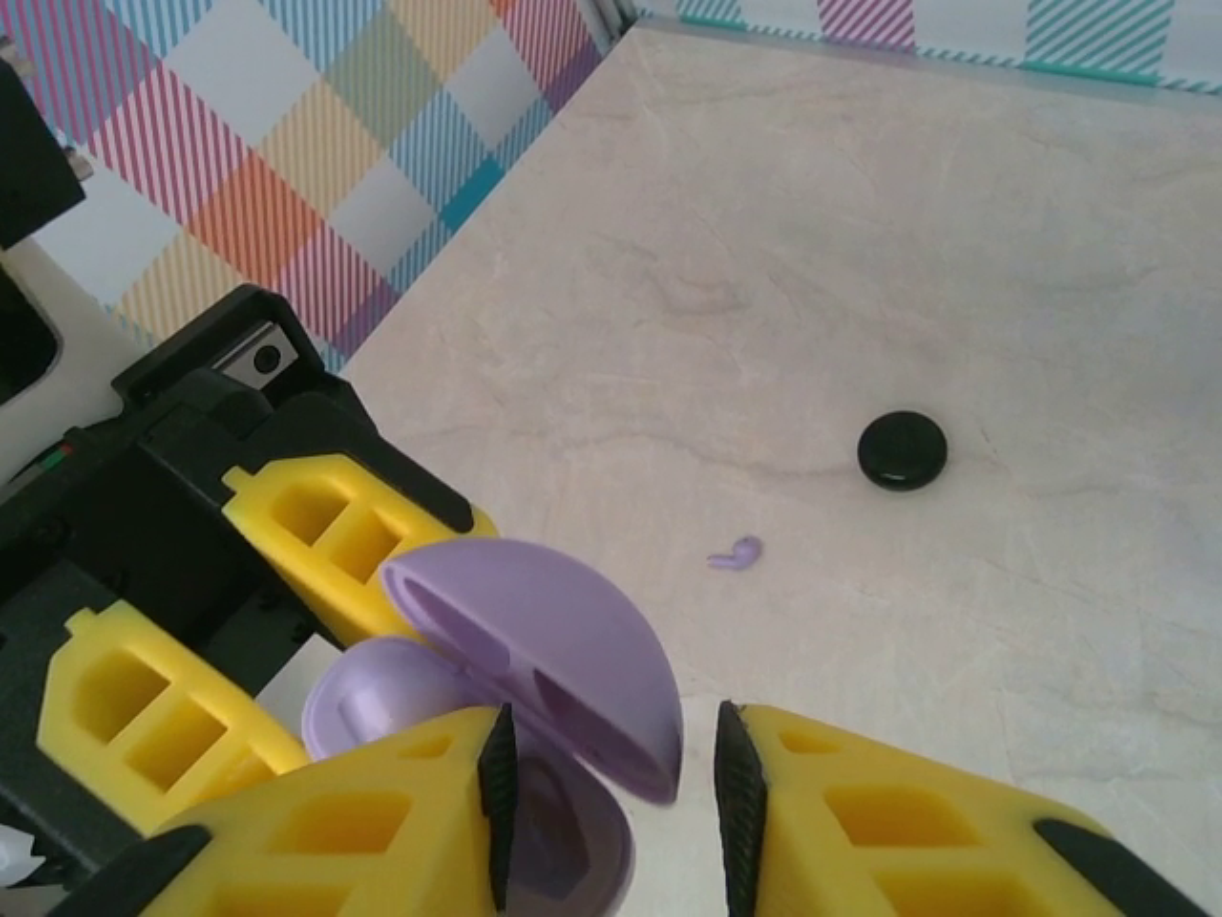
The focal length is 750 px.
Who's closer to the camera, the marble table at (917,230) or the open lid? The open lid.
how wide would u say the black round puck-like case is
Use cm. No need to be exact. About 5cm.
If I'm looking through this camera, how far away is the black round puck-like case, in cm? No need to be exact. About 43cm.
